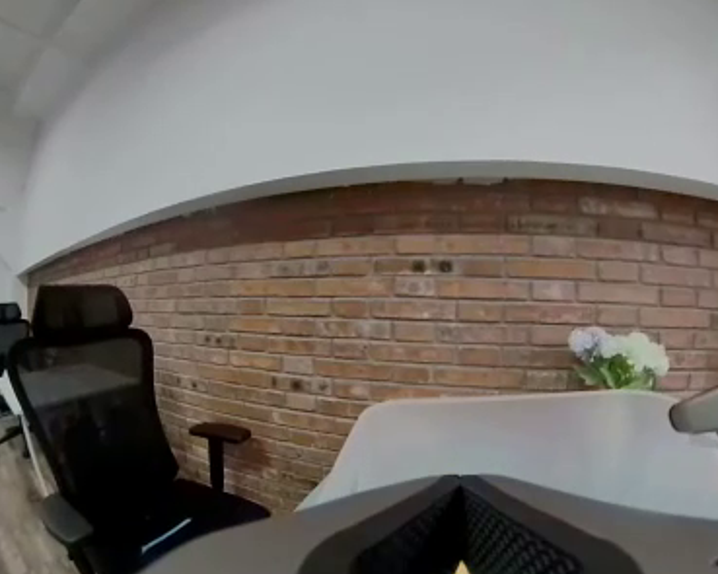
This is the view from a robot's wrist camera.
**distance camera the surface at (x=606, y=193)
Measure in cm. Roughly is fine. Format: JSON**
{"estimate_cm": 57}

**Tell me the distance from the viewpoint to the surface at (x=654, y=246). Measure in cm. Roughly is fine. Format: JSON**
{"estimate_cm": 51}

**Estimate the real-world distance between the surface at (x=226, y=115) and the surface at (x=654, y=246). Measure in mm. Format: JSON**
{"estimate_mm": 1323}

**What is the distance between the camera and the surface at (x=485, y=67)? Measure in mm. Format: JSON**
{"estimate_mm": 602}

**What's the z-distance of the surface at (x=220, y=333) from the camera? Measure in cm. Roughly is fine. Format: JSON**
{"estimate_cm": 104}

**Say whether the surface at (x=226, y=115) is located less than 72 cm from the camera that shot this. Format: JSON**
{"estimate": false}

